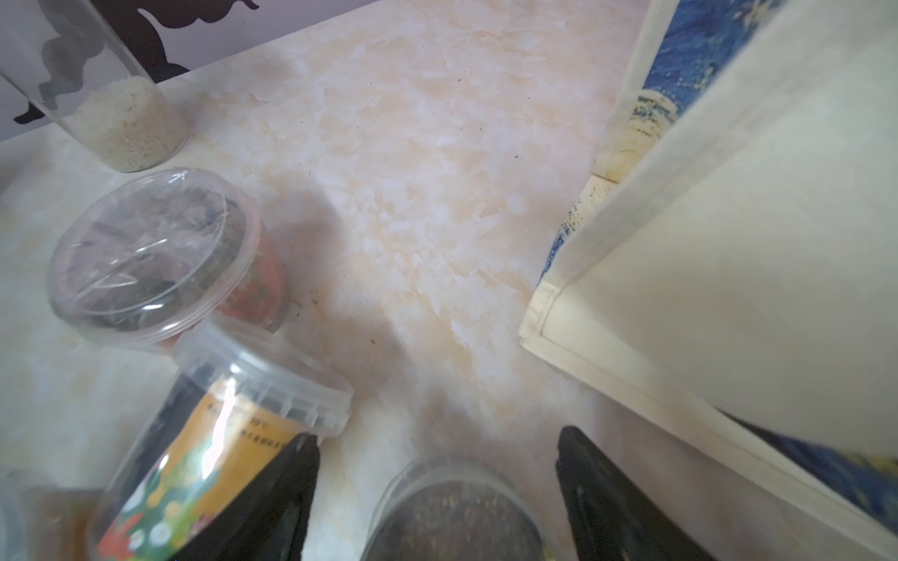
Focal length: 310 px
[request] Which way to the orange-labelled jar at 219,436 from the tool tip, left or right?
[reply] The answer is left.
